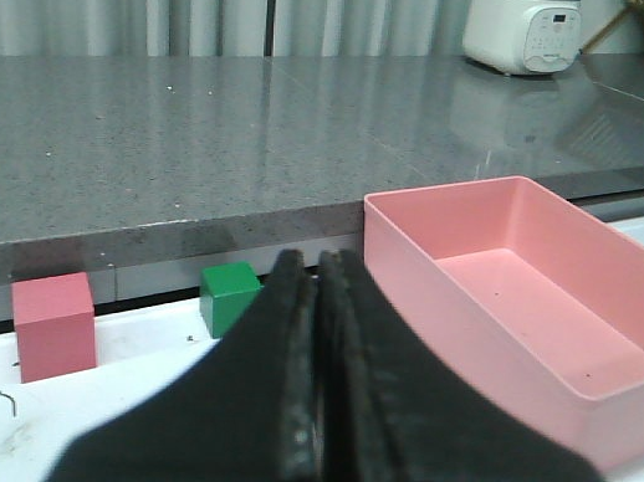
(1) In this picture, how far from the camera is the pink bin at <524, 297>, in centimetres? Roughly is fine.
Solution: Roughly 70 cm.
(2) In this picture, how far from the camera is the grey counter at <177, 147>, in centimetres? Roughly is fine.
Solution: Roughly 76 cm.
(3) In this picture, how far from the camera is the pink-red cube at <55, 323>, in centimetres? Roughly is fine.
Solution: Roughly 50 cm.
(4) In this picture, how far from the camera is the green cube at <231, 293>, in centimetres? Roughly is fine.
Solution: Roughly 57 cm.
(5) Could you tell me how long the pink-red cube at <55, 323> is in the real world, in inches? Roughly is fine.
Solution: Roughly 3 in.
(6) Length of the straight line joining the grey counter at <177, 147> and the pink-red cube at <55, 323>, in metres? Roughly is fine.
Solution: Roughly 0.30 m.
